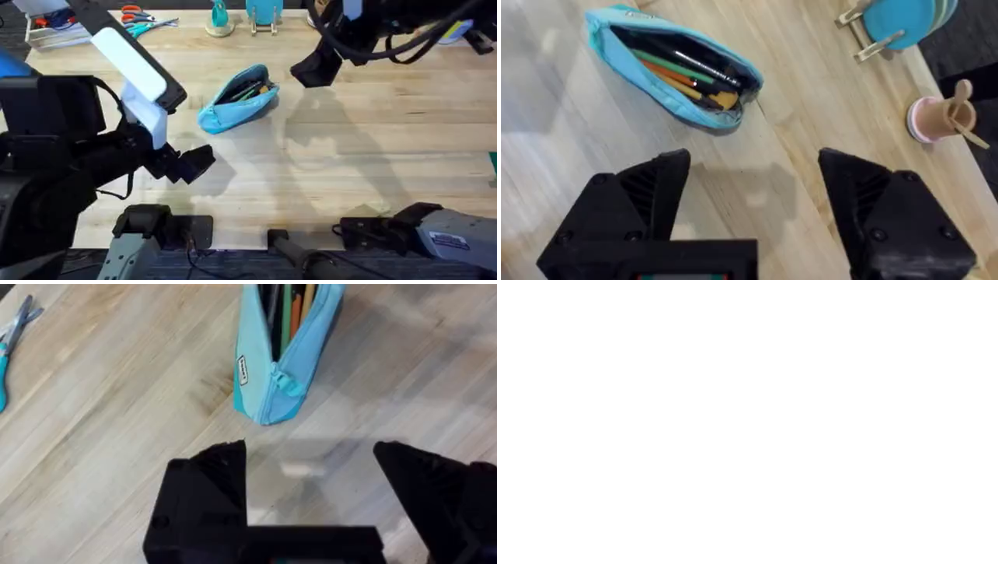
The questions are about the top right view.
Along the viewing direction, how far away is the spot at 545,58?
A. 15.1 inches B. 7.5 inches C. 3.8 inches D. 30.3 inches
A. 15.1 inches
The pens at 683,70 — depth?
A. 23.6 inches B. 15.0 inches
B. 15.0 inches
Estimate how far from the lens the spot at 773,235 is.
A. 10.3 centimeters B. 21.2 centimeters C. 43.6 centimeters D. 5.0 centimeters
C. 43.6 centimeters
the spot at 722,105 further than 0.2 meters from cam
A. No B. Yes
B. Yes
